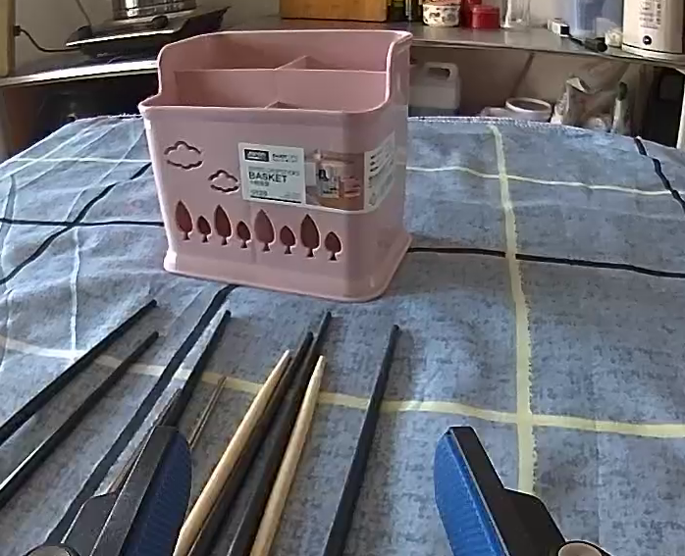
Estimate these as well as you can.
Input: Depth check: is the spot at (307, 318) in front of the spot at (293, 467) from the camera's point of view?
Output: No.
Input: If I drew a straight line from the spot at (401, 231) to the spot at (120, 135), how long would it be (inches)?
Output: 16.7 inches.
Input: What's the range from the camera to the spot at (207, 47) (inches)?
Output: 15.3 inches.
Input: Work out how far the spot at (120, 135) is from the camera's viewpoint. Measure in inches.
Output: 26.0 inches.
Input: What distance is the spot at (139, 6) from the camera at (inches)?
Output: 54.4 inches.
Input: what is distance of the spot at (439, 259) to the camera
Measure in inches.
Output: 15.0 inches.
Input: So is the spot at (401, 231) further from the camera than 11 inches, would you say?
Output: Yes.
